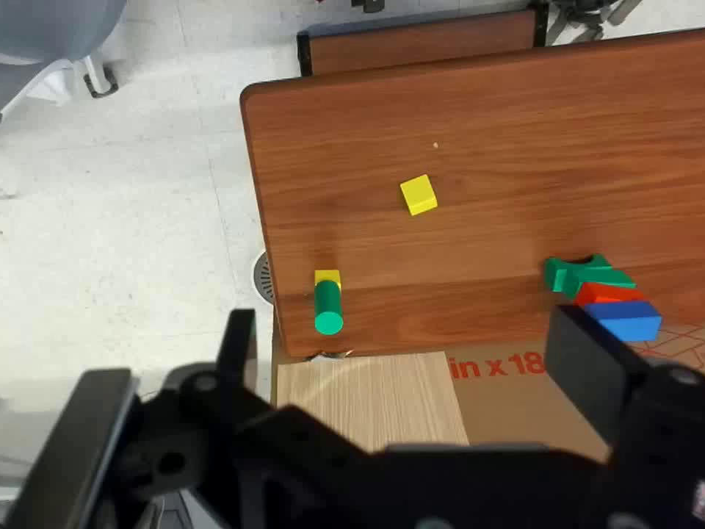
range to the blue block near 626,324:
0.56 m
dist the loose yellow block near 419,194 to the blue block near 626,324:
0.25 m
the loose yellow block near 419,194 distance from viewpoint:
0.58 m
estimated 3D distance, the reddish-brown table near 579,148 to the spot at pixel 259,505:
0.56 m
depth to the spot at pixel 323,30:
1.21 m
